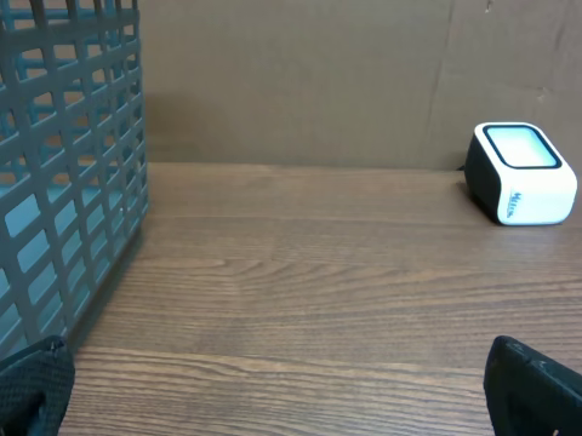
The camera is separated from the spot at pixel column 158, row 400 by 265 millimeters.
The spot at pixel column 9, row 200 sits 184 millimeters from the camera.
The spot at pixel column 515, row 276 sits 394 millimeters from the camera.
Looking through the camera, the spot at pixel column 266, row 368 is about 291 millimeters away.
